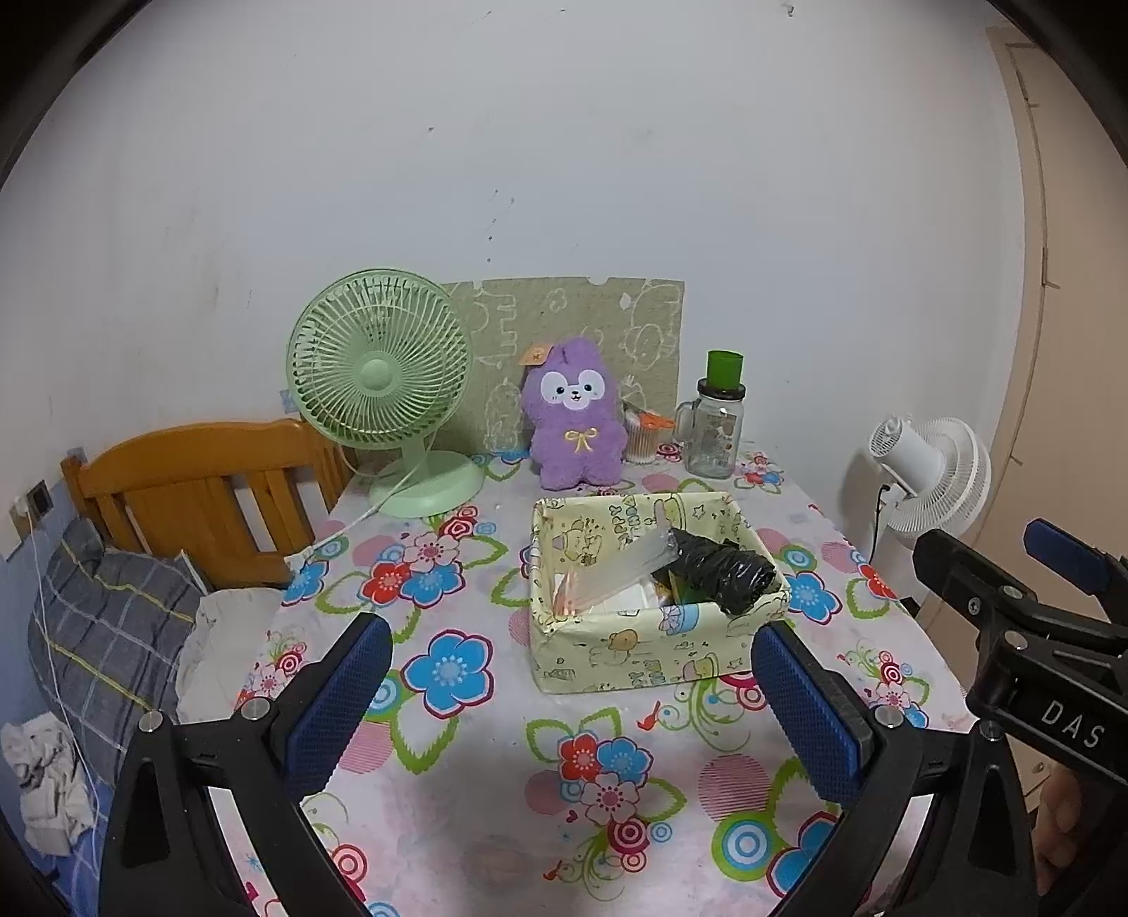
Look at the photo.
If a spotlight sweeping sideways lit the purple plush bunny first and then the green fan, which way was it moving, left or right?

Left

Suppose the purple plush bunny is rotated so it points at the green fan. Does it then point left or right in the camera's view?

Left

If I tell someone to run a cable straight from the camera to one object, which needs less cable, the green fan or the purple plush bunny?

The green fan

